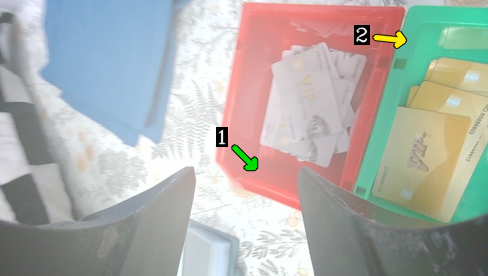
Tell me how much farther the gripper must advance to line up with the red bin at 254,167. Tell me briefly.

Roughly 2.9 inches.

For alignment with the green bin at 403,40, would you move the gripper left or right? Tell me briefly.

The answer is right.

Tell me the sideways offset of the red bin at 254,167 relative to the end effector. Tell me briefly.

Around 0.4 inches right.

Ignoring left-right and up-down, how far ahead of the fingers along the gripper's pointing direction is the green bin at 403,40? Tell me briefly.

About 2.6 inches.

